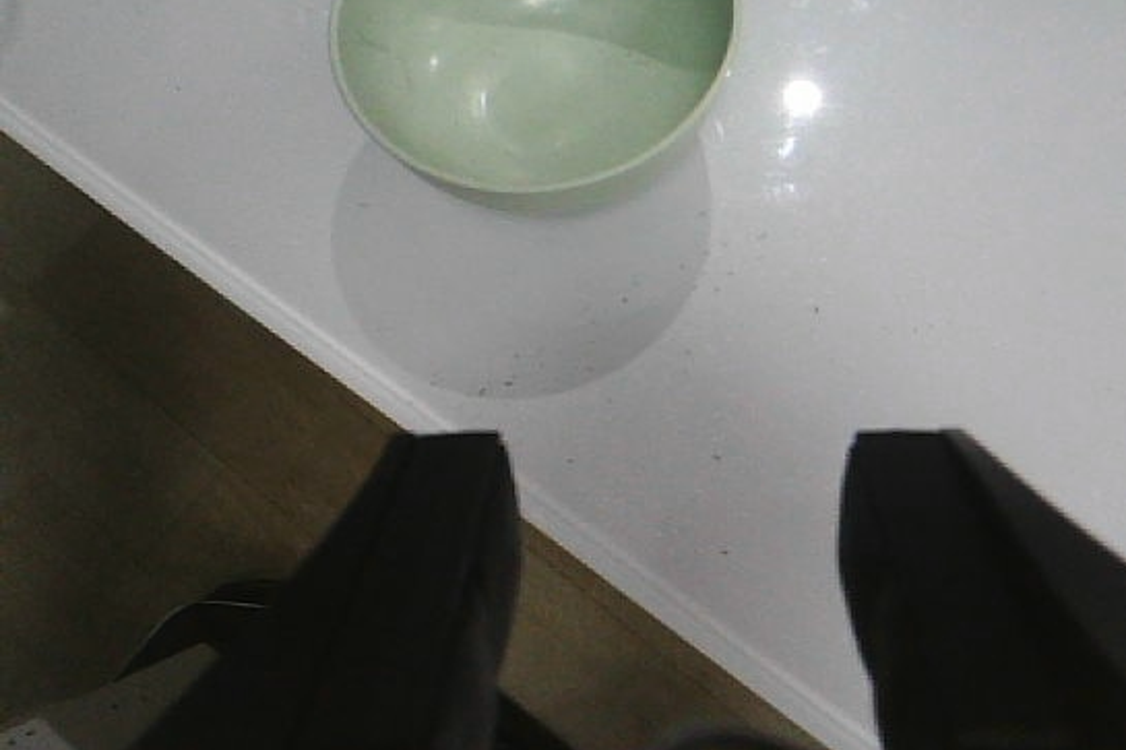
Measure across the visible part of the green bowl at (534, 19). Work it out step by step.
True size ≈ 12.8 cm
Edges: (331, 26), (732, 26)
Size in the image = 732 - 331 = 401 px
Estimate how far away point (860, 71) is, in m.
0.391
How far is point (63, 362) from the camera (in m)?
1.124
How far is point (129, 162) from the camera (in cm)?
38.2
